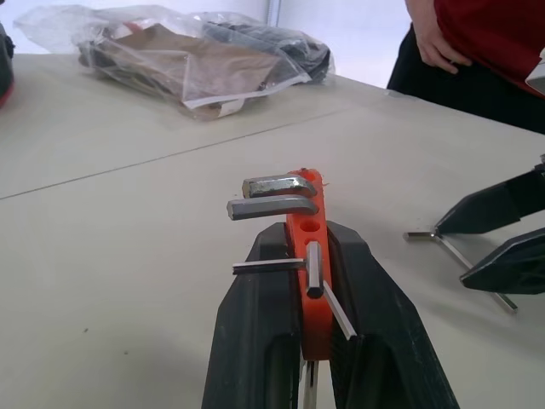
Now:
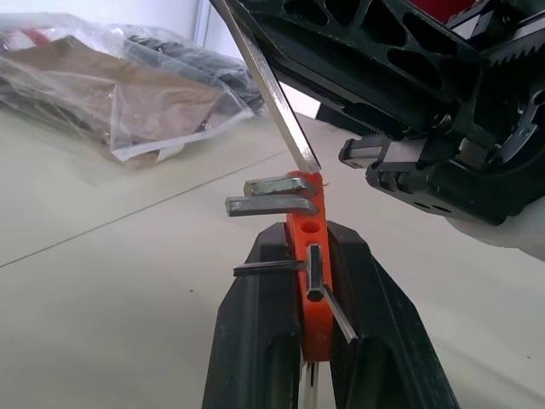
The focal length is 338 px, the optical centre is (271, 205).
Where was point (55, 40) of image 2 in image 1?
[147, 28]
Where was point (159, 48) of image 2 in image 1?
[231, 28]
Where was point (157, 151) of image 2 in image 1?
[220, 104]
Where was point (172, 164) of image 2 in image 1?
[234, 118]
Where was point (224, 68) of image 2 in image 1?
[284, 40]
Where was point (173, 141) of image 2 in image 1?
[233, 96]
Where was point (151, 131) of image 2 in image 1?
[216, 89]
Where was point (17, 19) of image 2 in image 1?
[121, 15]
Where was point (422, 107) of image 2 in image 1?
moved
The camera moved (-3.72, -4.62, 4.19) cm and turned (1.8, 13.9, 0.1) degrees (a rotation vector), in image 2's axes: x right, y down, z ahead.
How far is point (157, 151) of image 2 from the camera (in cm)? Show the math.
Match in image 1: (220, 104)
Lens distortion: small
With the camera's turn undone = (220, 104) rotated by (-1.8, -13.9, -0.1) degrees = (132, 109)
Shift in y = 109 - 151 = -42 px
Pixels from centre = 109 - 205 = -96 px
Depth = (focal length * move down - pixels from centre * move ahead) / shift = (338 * (-4.62) - (-96) * 4.19) / (-42) = (-1561.56 - (-402.24)) / (-42) = -1159.32 / (-42) = 27.6 cm
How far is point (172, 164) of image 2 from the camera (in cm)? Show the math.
Match in image 1: (234, 118)
Lens distortion: small
With the camera's turn undone = (234, 118) rotated by (-1.8, -13.9, -0.1) degrees = (147, 125)
Shift in y = 125 - 164 = -39 px
Pixels from centre = 125 - 205 = -80 px
Depth = (focal length * move down - pixels from centre * move ahead) / shift = (338 * (-4.62) - (-80) * 4.19) / (-39) = (-1561.56 - (-335.2)) / (-39) = -1226.36 / (-39) = 31.4 cm
